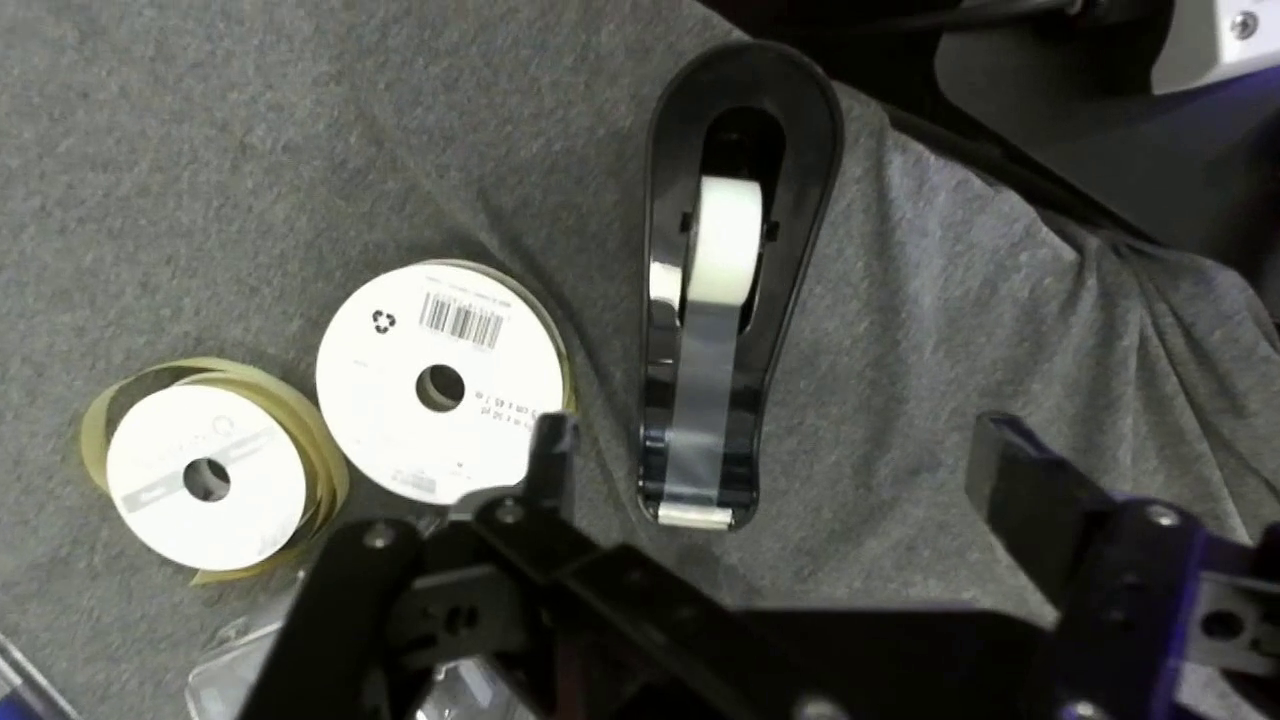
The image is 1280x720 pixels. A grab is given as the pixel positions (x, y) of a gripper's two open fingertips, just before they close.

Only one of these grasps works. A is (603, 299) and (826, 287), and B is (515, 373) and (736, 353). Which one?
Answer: A

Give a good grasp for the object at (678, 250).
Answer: [[615, 281], [817, 289]]

